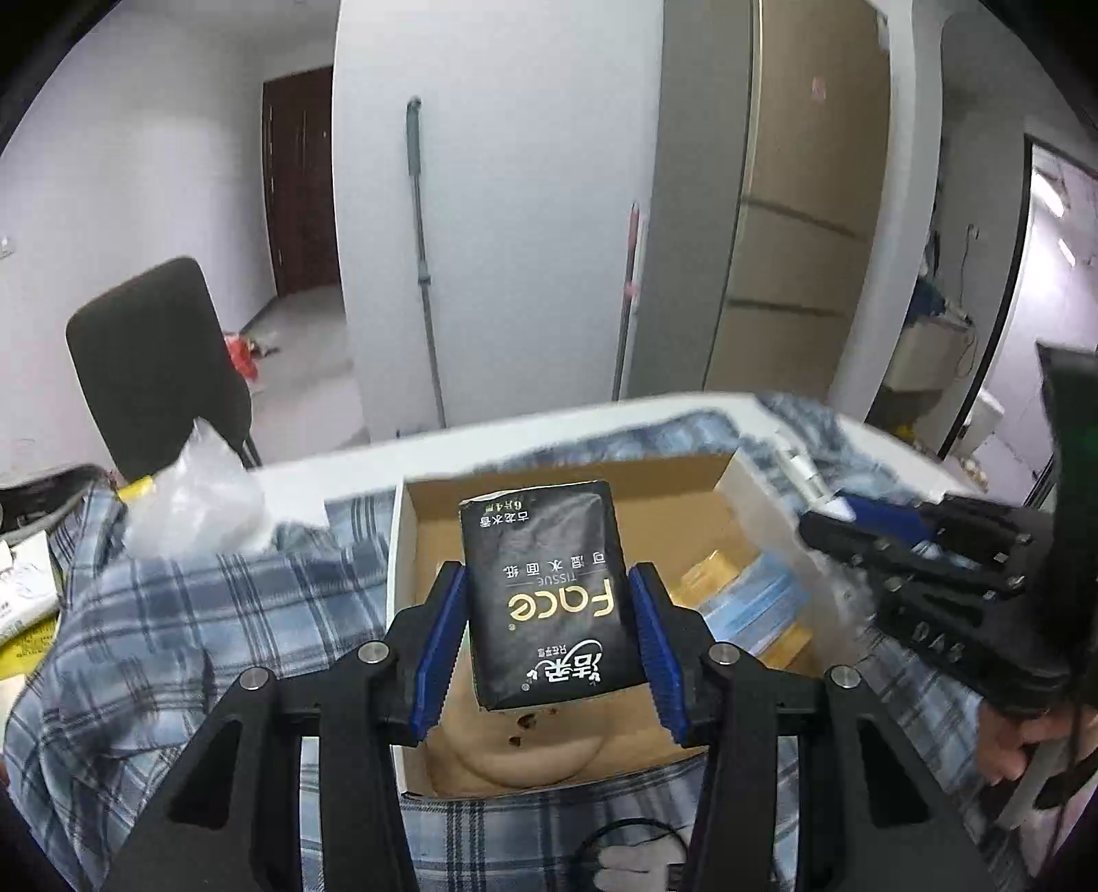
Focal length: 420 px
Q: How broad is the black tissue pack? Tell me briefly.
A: The estimated width of the black tissue pack is 1.7 inches.
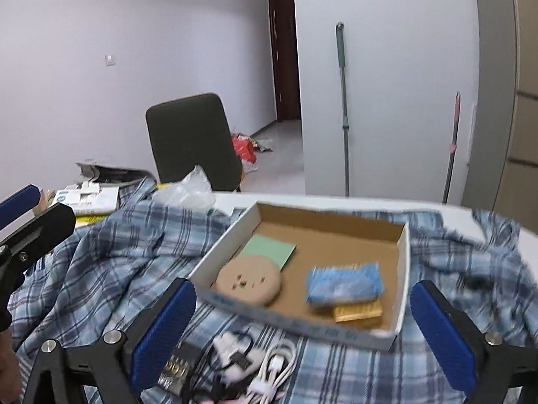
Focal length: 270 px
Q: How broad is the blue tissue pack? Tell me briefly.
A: The estimated width of the blue tissue pack is 1.6 inches.
